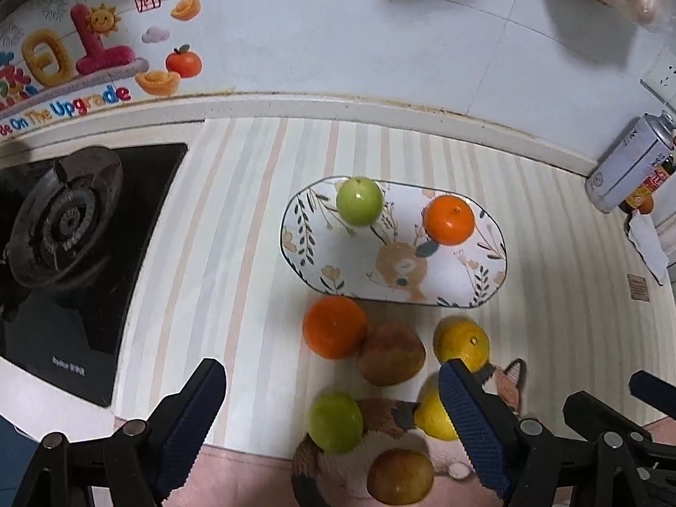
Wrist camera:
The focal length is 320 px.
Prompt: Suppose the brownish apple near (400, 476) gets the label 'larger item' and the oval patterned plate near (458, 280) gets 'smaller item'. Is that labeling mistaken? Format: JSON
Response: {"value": "yes"}

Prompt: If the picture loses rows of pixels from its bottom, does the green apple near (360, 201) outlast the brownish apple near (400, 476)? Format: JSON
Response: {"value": "yes"}

